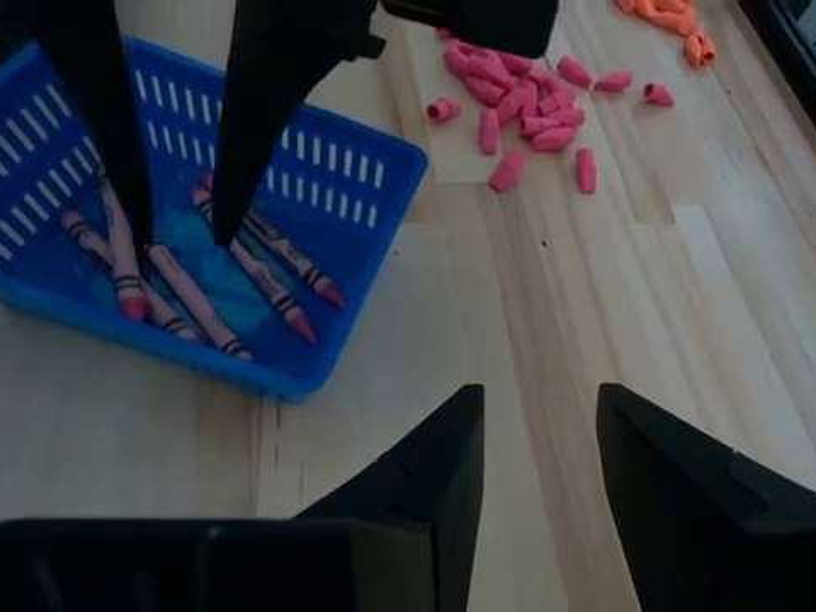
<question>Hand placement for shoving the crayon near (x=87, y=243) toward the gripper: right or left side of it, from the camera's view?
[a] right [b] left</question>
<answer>[b]</answer>
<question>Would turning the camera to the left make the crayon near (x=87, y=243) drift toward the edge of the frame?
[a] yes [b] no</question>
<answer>[b]</answer>
